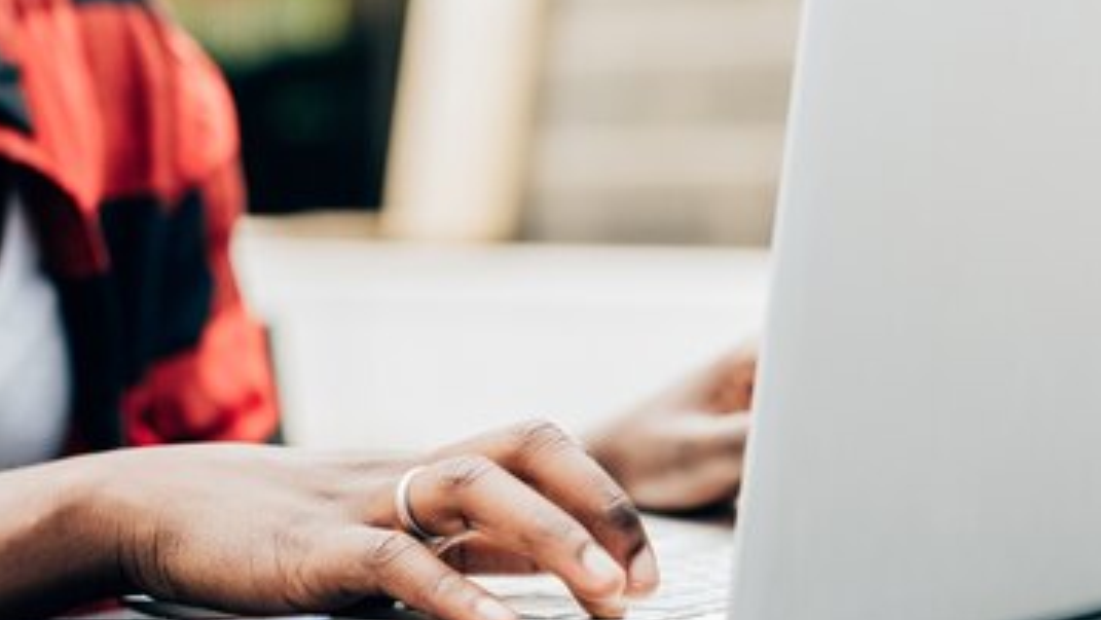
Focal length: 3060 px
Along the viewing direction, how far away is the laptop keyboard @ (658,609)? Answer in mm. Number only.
792
